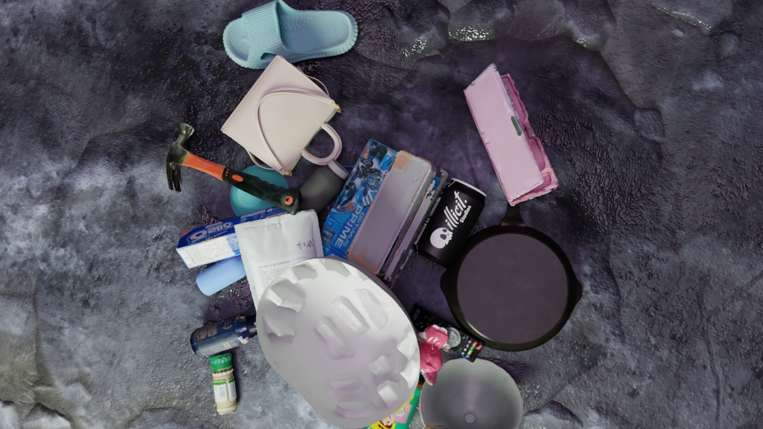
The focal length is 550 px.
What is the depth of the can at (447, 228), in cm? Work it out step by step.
Endpoints: (470, 184), (431, 261)
Actual span ≈ 15.1 cm
Span in pixels = √((470 - 431)² + (261 - 184)²) = 86 px
Depth = focal length · actual span / span in pixels = 550 · 15.1 / 86 = 96.6 cm
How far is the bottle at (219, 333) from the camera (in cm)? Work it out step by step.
Endpoints: (191, 346), (255, 324)
Actual span ≈ 12.7 cm
Span in pixels = √((255 - 191)² + (346 - 324)²) = 68 px
Depth = focal length · actual span / span in pixels = 550 · 12.7 / 68 = 102.7 cm
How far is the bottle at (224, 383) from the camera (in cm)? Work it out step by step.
Endpoints: (220, 354), (228, 413)
Actual span ≈ 11.3 cm
Span in pixels = √((228 - 220)² + (413 - 354)²) = 60 px
Depth = focal length · actual span / span in pixels = 550 · 11.3 / 60 = 103.6 cm
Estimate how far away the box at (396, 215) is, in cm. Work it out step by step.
Endpoints: (425, 159), (368, 270)
Actual span ≈ 21.6 cm
Span in pixels = √((425 - 368)² + (270 - 159)²) = 125 px
Depth = focal length · actual span / span in pixels = 550 · 21.6 / 125 = 95.0 cm
